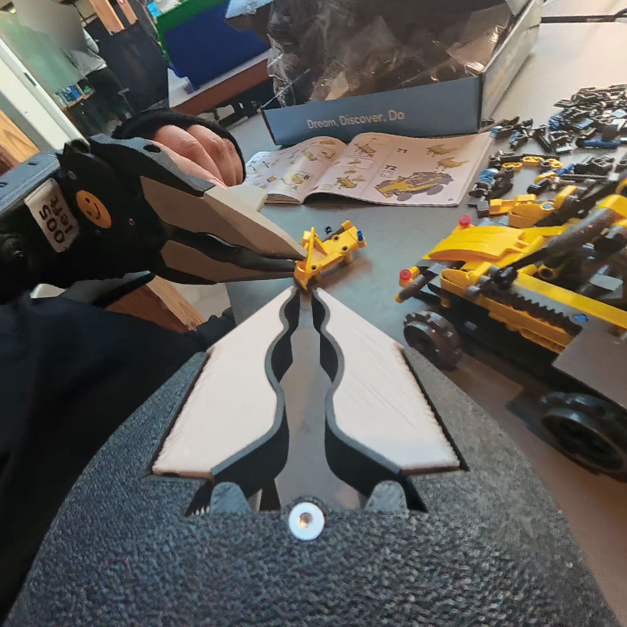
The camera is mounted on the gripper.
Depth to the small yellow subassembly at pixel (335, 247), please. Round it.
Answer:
It's about 28 cm away.
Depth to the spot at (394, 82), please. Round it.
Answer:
It's about 40 cm away.
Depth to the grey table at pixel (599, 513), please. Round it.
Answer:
It's about 13 cm away.
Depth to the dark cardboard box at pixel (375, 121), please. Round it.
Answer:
It's about 41 cm away.
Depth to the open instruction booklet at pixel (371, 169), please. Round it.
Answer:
It's about 36 cm away.
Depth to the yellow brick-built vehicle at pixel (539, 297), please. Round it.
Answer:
It's about 14 cm away.
